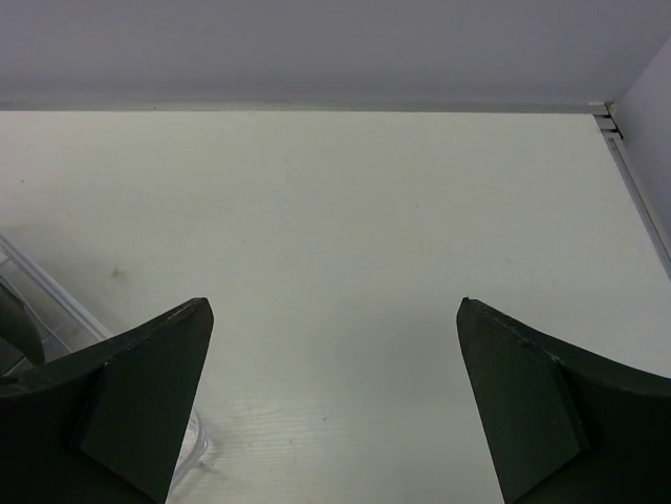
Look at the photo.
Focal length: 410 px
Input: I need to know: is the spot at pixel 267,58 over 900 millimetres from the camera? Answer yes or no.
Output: no
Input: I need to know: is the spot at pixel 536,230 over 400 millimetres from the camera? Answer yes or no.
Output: yes
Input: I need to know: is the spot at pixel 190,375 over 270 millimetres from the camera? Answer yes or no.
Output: no
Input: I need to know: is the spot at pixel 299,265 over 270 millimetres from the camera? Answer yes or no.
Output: yes
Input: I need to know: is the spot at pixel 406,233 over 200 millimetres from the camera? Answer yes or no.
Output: yes
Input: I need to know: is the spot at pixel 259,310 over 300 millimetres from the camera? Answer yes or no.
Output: yes
